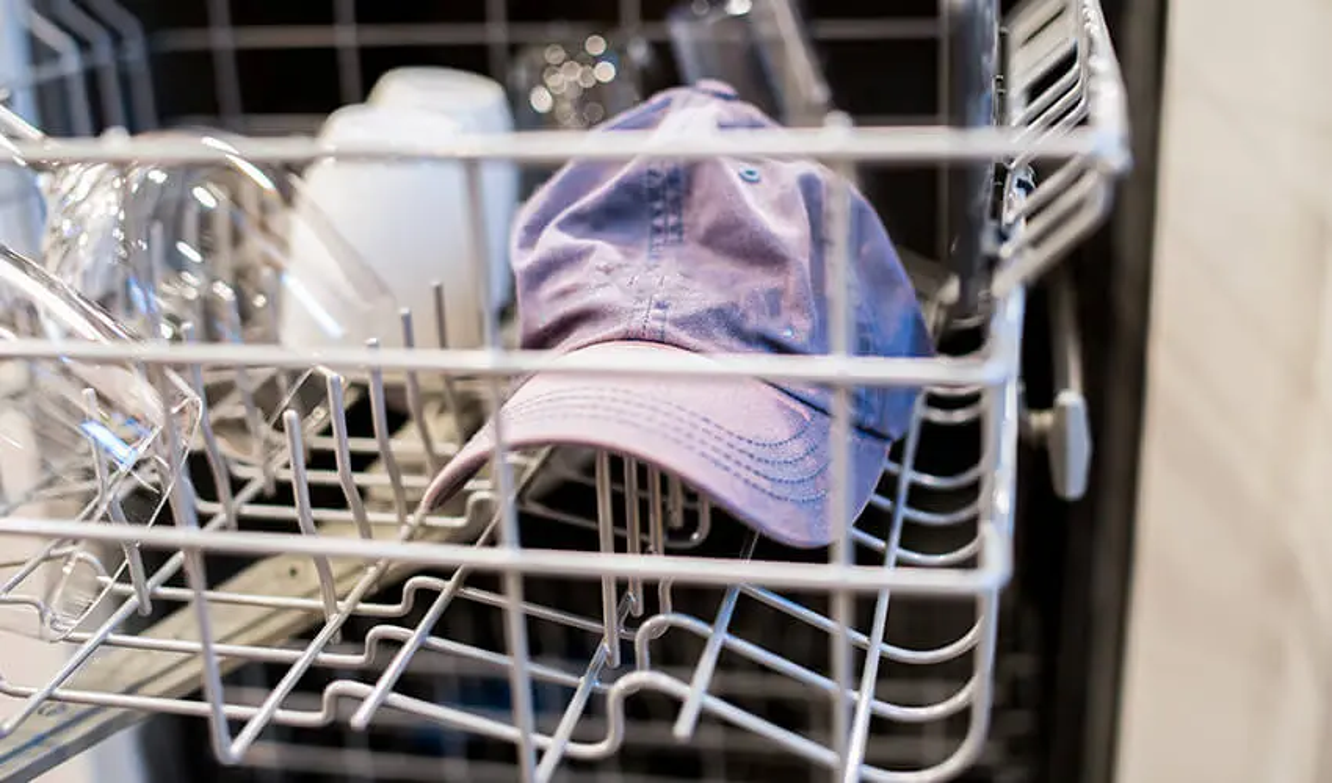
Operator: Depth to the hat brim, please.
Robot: About 76.5 cm
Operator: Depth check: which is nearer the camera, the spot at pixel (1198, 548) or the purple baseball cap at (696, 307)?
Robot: The purple baseball cap at (696, 307)
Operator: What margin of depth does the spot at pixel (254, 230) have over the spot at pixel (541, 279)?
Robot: About 24.5 cm
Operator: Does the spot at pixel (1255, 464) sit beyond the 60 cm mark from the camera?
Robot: Yes
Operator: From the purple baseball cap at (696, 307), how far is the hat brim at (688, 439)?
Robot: About 9.3 cm
